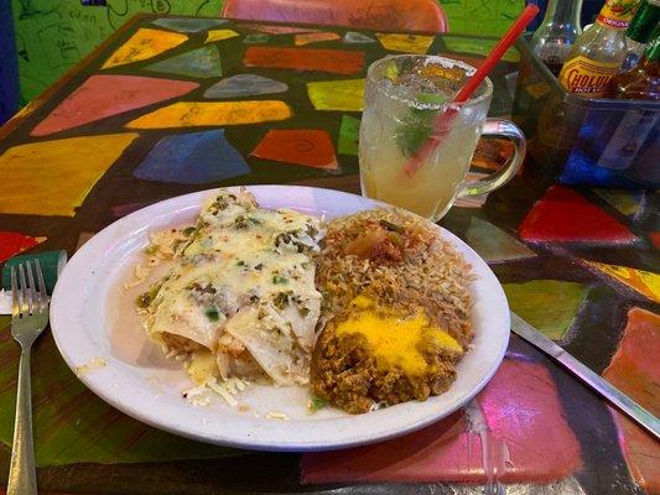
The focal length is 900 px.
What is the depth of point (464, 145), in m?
0.713
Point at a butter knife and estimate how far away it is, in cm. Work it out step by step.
Pixel: (587, 375)
Endpoints: (512, 318), (659, 430)
Apparent size = √((659 − 512)² + (430 − 318)²) = 185 px
Real size ≈ 12.0 cm
Distance from the camera = focal length × real size / apparent size = 900 × 12.0 / 185 = 58.4 cm
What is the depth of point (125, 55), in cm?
103.2
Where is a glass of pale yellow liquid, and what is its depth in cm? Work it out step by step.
Pixel: (419, 126)
Endpoints: (396, 56), (452, 203)
Apparent size = √((452 − 396)² + (203 − 56)²) = 157 px
Real size ≈ 12.7 cm
Distance from the camera = focal length × real size / apparent size = 900 × 12.7 / 157 = 72.8 cm
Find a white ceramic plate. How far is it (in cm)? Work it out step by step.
Pixel: (162, 379)
Endpoints: (51, 316), (489, 375)
Apparent size = √((489 − 51)² + (375 − 316)²) = 442 px
Real size ≈ 27.4 cm
Distance from the camera = focal length × real size / apparent size = 900 × 27.4 / 442 = 55.8 cm
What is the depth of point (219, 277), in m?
0.588
